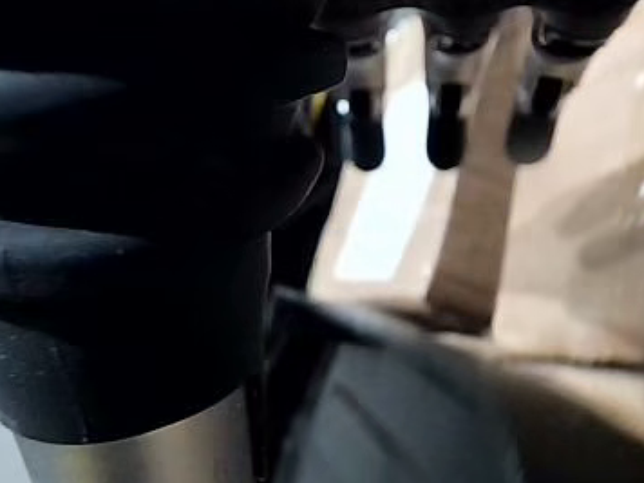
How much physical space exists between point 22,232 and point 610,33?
116mm

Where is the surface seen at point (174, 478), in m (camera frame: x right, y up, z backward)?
(-0.024, -0.038, -0.093)

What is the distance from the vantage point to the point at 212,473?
97 millimetres

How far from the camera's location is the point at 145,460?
90mm

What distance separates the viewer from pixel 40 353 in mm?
77

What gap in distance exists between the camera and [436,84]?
15.1cm

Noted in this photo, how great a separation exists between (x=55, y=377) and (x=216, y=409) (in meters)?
0.03

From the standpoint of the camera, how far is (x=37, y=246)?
0.215 ft

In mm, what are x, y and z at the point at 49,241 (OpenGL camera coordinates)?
(-31, 0, -66)

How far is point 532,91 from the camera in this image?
0.14m

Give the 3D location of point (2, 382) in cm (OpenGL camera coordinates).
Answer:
(-4.4, -1.9, -8.1)

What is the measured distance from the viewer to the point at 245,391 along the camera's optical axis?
0.312ft

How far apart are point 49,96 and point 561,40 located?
0.10 meters

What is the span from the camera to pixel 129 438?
8.8cm

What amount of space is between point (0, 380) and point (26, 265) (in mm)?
25

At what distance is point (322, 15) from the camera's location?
0.340 ft
